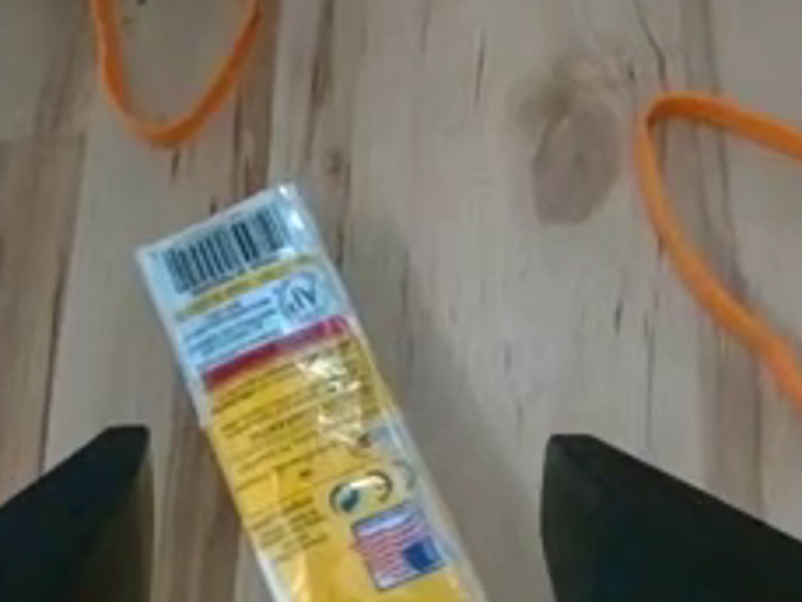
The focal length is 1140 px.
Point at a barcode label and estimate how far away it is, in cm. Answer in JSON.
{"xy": [239, 243], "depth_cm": 23.2}
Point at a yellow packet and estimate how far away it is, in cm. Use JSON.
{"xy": [369, 575], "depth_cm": 20.4}
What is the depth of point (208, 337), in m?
0.226
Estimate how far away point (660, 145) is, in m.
0.232
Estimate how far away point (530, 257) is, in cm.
23.1
